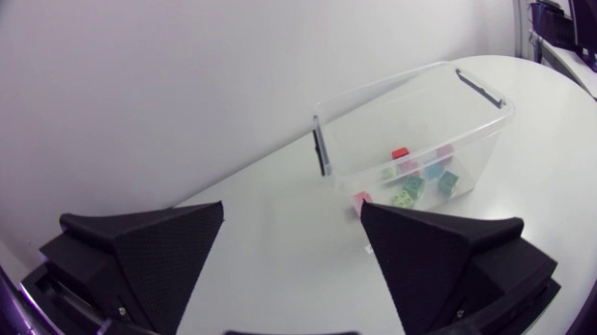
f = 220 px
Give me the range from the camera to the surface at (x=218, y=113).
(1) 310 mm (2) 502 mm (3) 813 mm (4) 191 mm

(2) 502 mm

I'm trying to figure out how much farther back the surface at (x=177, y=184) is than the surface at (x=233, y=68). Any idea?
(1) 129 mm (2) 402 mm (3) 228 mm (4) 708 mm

(1) 129 mm

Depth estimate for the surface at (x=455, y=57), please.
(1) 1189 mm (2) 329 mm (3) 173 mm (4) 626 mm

(4) 626 mm

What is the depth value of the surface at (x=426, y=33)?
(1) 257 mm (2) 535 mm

(2) 535 mm

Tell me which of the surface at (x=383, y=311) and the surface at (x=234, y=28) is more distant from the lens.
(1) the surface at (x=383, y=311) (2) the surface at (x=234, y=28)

(2) the surface at (x=234, y=28)

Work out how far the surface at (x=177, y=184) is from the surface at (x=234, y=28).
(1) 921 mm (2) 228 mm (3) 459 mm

(3) 459 mm

